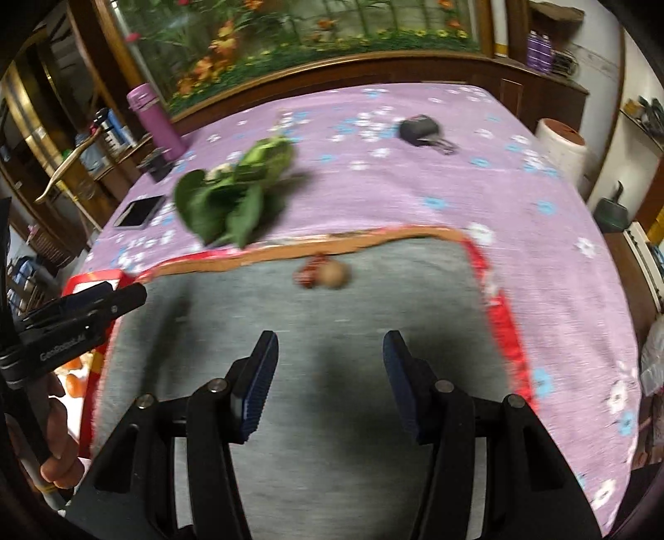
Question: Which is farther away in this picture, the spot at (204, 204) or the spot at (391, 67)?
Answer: spot at (391, 67)

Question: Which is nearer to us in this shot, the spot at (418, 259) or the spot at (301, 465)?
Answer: spot at (301, 465)

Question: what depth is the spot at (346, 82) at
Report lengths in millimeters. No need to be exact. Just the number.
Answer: 931

